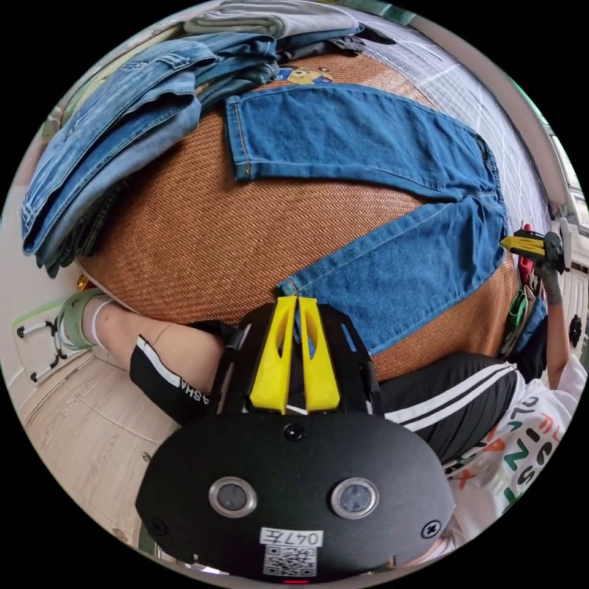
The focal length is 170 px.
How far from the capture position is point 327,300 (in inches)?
16.98

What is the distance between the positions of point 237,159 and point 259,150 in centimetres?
5.8

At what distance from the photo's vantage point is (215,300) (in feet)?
1.326

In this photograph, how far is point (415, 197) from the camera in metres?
0.403

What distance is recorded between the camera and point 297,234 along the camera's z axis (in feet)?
1.268

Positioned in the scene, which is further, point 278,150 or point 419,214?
point 419,214

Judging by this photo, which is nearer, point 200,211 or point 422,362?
point 200,211

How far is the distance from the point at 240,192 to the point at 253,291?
234mm

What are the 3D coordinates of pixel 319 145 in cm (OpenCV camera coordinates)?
(5.7, -37.7, 32.1)

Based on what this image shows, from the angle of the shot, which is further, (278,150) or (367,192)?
(367,192)

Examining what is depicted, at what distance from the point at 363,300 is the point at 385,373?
304mm

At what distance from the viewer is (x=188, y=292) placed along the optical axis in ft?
1.279

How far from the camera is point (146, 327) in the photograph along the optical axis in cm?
36.8

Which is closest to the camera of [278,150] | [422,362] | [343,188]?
[278,150]

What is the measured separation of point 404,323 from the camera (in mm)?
489

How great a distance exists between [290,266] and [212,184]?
0.903 ft

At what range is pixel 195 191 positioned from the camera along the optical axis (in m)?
0.319

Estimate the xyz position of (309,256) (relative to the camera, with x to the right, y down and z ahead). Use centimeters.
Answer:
(3.2, -10.4, 40.6)

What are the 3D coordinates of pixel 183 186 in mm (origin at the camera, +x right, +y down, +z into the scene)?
(-274, -273, 308)

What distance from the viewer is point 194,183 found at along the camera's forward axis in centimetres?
31.3

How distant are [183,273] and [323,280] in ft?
1.154

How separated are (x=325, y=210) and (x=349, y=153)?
178mm

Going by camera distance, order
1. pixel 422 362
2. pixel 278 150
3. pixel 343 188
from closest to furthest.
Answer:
1. pixel 278 150
2. pixel 343 188
3. pixel 422 362
